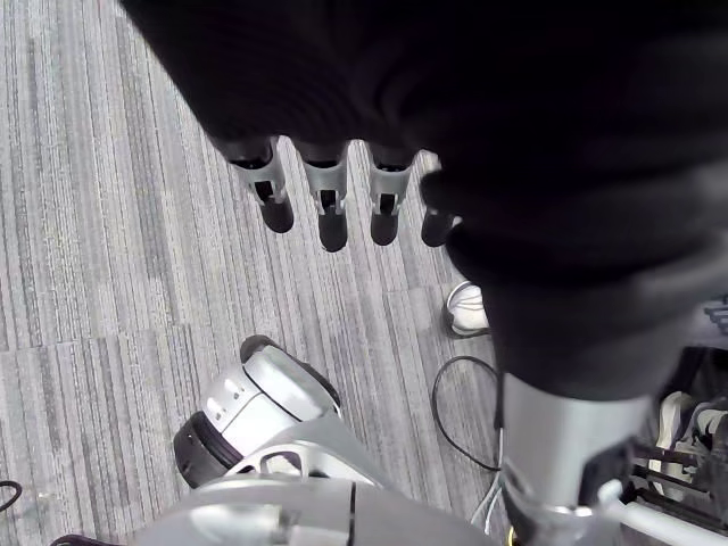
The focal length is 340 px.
Does the camera see pixel (29,290) at a greater distance than pixel (455,140)?
yep

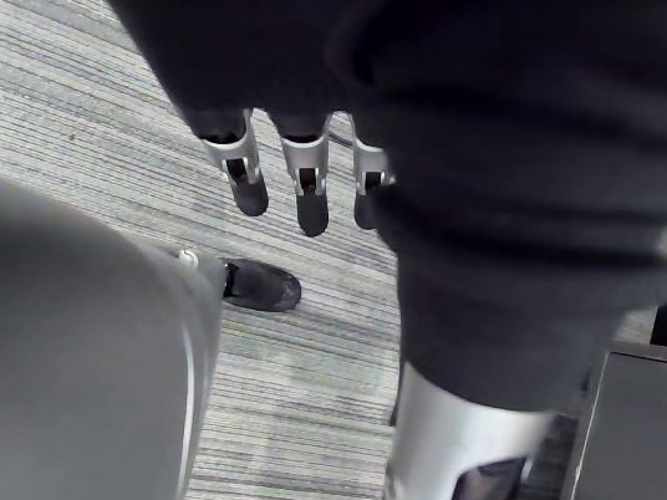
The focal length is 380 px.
Does the camera see pixel (575,304) at a greater distance than pixel (65,198)?
nope

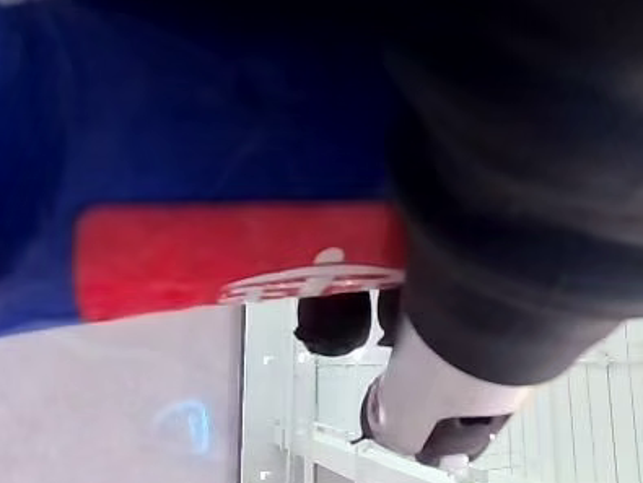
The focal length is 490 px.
Does the camera see pixel (20,18) at a greater distance than pixel (445,426)?
nope

